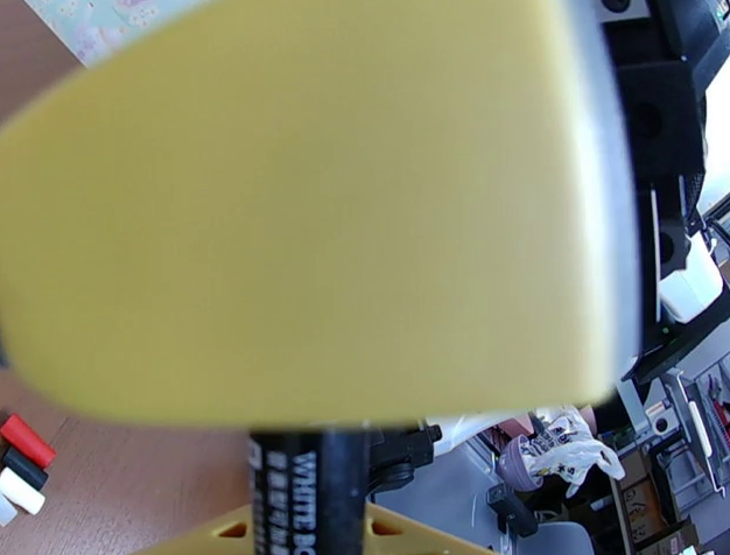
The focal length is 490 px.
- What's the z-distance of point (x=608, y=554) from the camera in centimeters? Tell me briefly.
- 222 cm or so.
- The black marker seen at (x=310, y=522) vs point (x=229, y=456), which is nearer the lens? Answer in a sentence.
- Pretty sure it's the black marker seen at (x=310, y=522).
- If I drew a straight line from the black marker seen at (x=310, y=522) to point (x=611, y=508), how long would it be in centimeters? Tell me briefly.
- Approximately 329 cm.
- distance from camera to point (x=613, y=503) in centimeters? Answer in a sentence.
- It's about 256 cm away.
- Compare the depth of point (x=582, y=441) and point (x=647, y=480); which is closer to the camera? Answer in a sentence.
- Point (x=582, y=441) sits closer.
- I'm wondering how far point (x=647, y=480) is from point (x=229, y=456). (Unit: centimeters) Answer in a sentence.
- I'd say 297 cm.
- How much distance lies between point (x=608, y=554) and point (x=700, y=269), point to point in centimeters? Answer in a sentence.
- My estimate is 278 cm.
